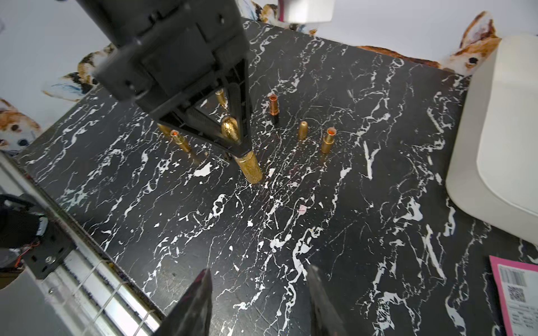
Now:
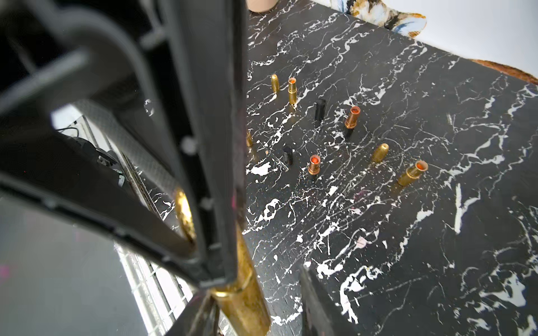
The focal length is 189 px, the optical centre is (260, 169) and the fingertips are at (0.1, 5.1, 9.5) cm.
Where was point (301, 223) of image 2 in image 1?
[249, 209]
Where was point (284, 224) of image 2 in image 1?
[234, 215]
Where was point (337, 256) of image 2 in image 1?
[285, 228]
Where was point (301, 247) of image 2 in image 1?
[253, 230]
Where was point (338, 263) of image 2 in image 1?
[287, 234]
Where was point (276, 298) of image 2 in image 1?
[238, 285]
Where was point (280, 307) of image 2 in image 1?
[242, 292]
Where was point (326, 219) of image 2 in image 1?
[270, 199]
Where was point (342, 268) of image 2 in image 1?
[291, 236]
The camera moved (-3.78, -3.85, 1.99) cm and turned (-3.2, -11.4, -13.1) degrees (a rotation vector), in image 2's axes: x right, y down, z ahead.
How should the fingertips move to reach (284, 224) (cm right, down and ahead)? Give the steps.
In image 1: (234, 215)
Lens distortion: small
With the camera's turn undone = (234, 215) rotated by (3.2, 11.4, 13.1) degrees = (263, 201)
Shift in y = 201 - 224 = -23 px
Pixels from centre = 201 - 169 = 32 px
Depth = (focal length × move down - pixels from centre × move ahead) / shift = (189 × (-3.85) - 32 × 1.99) / (-23) = (-727.65 - 63.68) / (-23) = -791.33 / (-23) = 34.4 cm
Right of the camera ≈ 4.4 cm
Down from the camera ≈ 9.4 cm
From the fingertips = (right, down, depth) - fingertips = (4.4, 9.4, 34.4) - (0.1, 5.1, 9.5) = (4.3, 4.3, 24.9) cm
Between the fingers? no
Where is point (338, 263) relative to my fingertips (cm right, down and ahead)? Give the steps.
In image 1: (287, 234)
Lens distortion: small
With the camera's turn undone = (287, 234) rotated by (3.2, 11.4, 13.1) degrees = (311, 234)
Shift in y = 234 - 263 = -29 px
Pixels from centre = 234 - 169 = 65 px
Depth = (focal length × move down - pixels from centre × move ahead) / shift = (189 × (-3.85) - 65 × 1.99) / (-29) = (-727.65 - 129.35) / (-29) = -857 / (-29) = 29.6 cm
Right of the camera ≈ 12.2 cm
Down from the camera ≈ 13.8 cm
From the fingertips = (right, down, depth) - fingertips = (12.2, 13.8, 29.6) - (0.1, 5.1, 9.5) = (12.1, 8.7, 20.1) cm
Between the fingers? no
